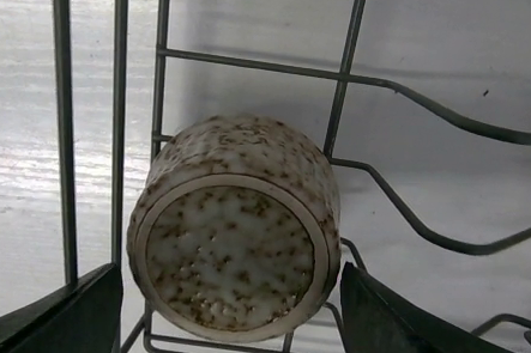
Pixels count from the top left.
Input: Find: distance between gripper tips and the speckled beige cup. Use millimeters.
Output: 17 mm
